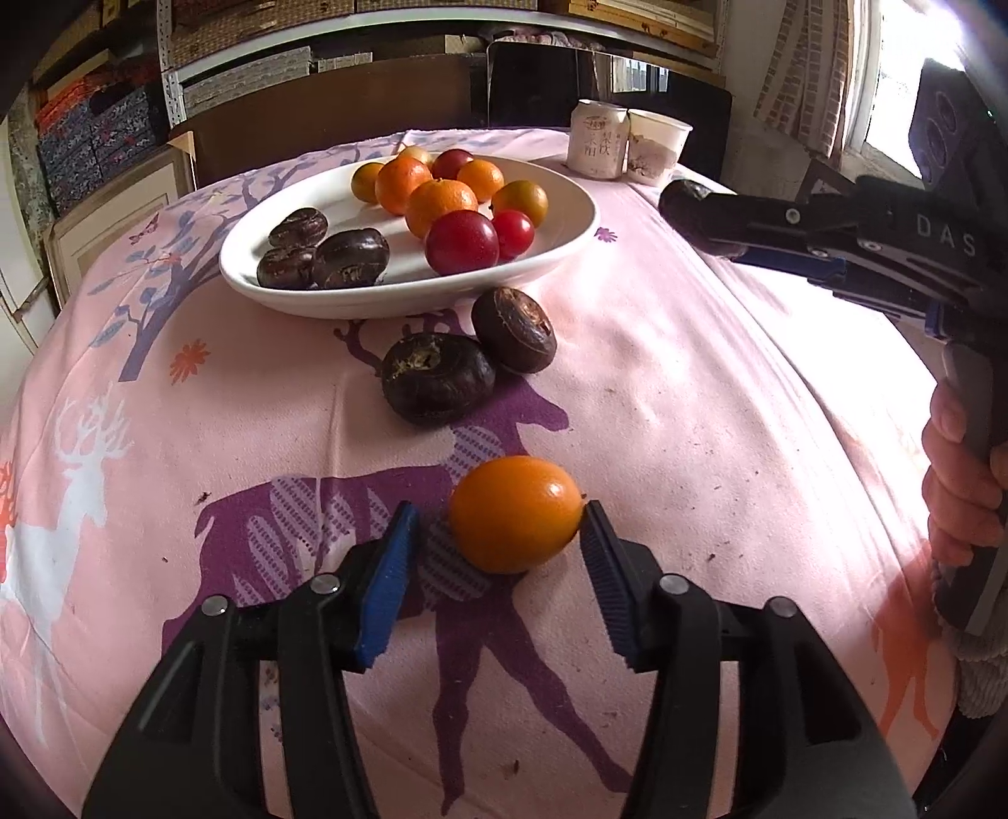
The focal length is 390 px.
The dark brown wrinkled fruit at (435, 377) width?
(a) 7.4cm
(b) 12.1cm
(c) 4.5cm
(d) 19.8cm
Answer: c
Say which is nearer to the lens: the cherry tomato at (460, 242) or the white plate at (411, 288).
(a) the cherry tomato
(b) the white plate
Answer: b
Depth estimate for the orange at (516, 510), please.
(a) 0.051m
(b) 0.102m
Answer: b
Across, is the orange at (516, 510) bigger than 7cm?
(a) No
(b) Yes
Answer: a
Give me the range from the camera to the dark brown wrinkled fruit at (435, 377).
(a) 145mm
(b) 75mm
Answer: a
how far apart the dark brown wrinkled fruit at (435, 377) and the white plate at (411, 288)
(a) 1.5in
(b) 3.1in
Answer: a
